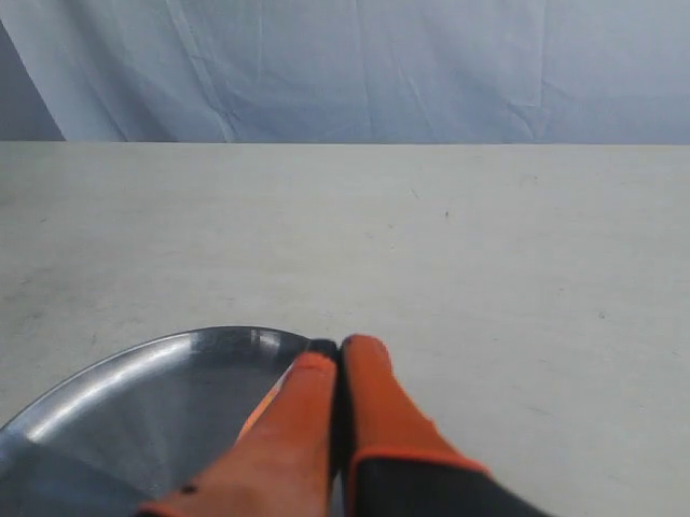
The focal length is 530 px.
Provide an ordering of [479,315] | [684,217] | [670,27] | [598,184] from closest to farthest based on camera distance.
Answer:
[479,315] → [684,217] → [598,184] → [670,27]

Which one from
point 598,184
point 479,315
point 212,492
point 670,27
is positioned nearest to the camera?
point 212,492

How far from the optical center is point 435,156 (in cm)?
62.3

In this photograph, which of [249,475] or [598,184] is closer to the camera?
[249,475]

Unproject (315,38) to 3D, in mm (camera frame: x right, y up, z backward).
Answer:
(-40, 285, -768)

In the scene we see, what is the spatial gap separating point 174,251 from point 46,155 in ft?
1.378

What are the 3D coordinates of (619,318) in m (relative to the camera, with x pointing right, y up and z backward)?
(0.190, -0.057, -0.370)

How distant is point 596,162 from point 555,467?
1.233 feet

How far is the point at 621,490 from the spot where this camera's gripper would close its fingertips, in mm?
227

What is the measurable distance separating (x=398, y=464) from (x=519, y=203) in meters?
0.475

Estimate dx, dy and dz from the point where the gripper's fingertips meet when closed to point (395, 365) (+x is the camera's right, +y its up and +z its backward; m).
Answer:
(0.035, -0.056, -0.239)

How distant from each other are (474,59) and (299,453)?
28.80 inches

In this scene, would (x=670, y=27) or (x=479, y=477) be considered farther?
(x=670, y=27)

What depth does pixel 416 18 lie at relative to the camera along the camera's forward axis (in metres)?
0.719

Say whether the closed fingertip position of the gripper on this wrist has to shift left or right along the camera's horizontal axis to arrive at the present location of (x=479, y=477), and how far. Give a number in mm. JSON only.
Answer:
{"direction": "right", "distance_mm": 18}

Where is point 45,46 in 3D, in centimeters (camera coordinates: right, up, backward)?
(-46.5, 29.6, -83.8)

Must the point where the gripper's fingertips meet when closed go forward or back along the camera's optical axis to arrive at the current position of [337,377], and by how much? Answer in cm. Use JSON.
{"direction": "back", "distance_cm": 2.2}

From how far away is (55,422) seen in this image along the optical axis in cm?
34.3

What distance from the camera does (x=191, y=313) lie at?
1.424 feet

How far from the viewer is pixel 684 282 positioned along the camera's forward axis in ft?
1.284

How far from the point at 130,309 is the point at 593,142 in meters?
0.630

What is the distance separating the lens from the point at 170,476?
0.310 meters

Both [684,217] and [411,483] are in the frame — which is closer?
[411,483]

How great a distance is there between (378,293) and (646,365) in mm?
187

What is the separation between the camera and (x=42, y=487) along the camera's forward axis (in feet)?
1.020

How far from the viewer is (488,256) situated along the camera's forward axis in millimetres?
448

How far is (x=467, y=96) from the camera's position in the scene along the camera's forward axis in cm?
75.6
